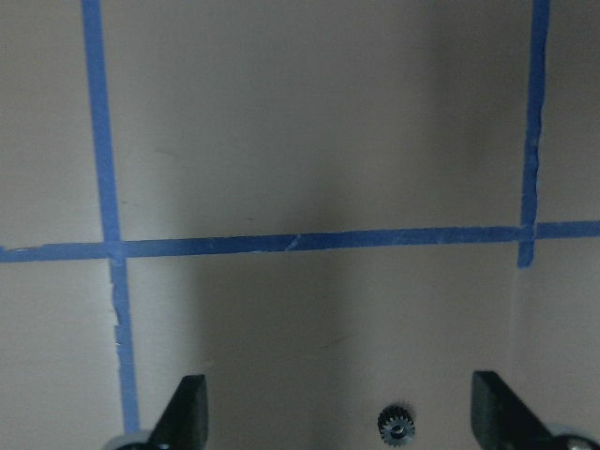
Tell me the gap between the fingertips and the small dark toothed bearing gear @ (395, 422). 5 in.
